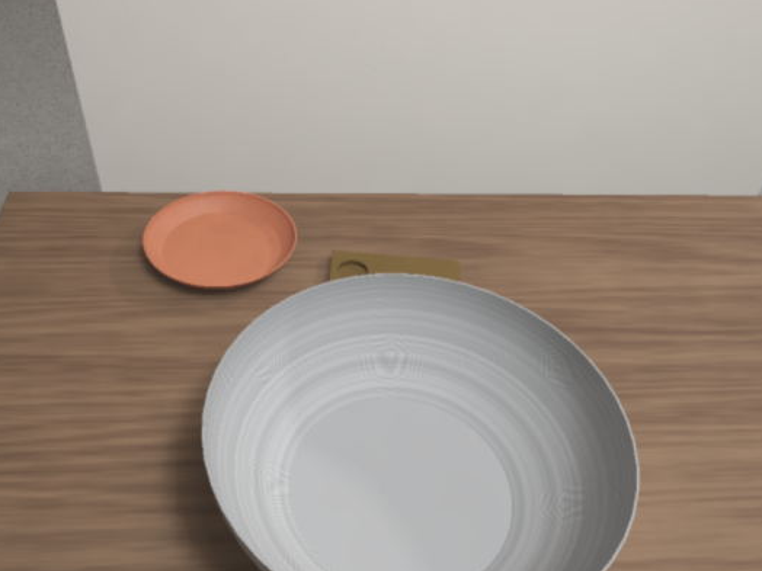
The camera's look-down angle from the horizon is 42 deg.
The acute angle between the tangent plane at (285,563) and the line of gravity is 43 deg.
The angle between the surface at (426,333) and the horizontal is 58 deg.
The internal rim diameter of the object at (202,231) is 139 mm.
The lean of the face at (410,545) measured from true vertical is 90 deg.
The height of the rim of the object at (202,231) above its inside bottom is 15 mm.
